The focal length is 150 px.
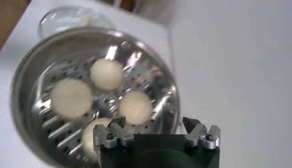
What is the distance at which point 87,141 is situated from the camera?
0.919 ft

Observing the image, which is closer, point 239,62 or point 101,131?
point 101,131

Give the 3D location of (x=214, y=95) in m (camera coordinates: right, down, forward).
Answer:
(0.201, 0.033, 0.448)

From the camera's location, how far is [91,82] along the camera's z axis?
343 millimetres

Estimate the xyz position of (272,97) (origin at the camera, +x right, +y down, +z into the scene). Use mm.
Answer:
(259, 26, 307)

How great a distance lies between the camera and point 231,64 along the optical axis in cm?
41.5

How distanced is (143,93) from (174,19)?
59.9 cm

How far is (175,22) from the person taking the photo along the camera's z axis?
0.773m

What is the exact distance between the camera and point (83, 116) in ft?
0.994

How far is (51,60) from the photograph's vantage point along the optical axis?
0.317m

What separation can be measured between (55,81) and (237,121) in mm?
431

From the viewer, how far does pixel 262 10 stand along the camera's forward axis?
364mm

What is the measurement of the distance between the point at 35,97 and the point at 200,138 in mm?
297

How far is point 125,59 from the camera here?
0.404 meters

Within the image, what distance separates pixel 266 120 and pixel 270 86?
7.1cm

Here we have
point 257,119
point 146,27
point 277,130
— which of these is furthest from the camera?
point 146,27

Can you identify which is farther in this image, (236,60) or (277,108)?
(236,60)

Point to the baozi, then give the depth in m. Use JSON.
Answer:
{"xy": [106, 74], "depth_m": 0.321}
